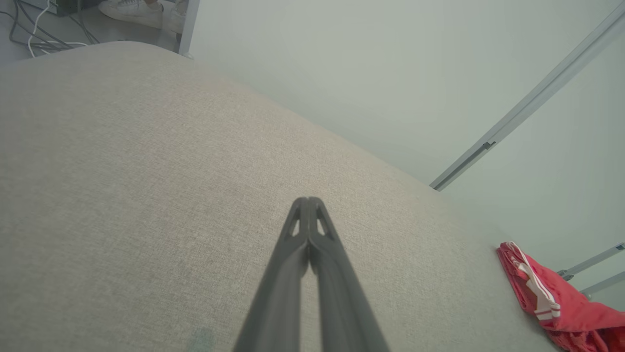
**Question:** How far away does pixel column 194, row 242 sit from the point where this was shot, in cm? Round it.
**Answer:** About 20 centimetres

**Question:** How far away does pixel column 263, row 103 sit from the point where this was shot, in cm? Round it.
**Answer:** About 44 centimetres

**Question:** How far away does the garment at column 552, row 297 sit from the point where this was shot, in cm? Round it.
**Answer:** About 36 centimetres

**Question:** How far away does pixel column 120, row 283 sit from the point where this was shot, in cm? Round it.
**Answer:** About 16 centimetres

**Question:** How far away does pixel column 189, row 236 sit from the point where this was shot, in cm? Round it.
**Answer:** About 20 centimetres

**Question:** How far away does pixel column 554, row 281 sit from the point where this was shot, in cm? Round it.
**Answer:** About 40 centimetres

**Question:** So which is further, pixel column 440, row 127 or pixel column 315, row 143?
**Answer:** Pixel column 440, row 127

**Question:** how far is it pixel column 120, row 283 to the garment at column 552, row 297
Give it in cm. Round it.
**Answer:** About 56 centimetres

